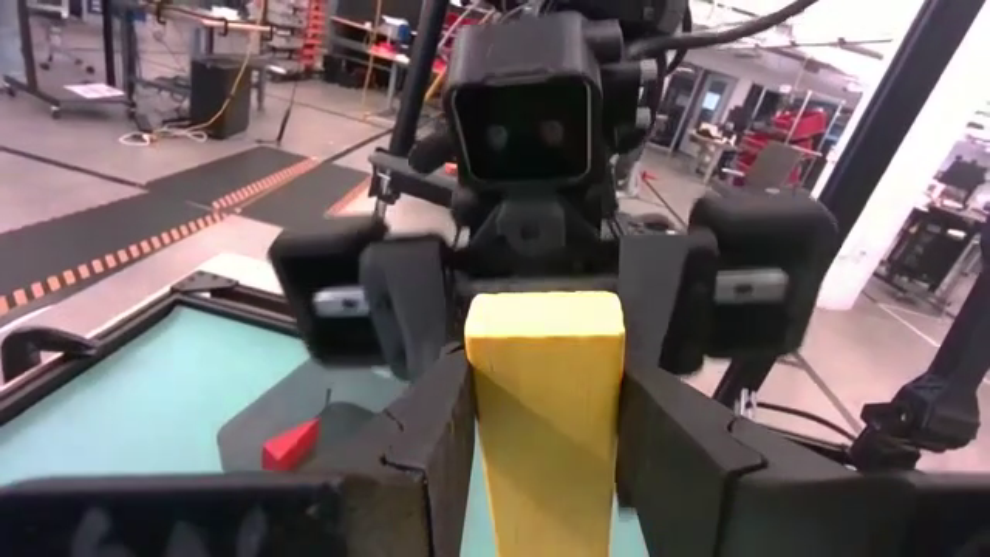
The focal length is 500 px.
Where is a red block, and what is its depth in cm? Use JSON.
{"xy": [286, 447], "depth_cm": 45.7}
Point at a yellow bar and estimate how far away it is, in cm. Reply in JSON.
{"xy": [545, 339], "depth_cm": 8.9}
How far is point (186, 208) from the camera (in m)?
2.788
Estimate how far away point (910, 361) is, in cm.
346.7
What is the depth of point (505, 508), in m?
0.110
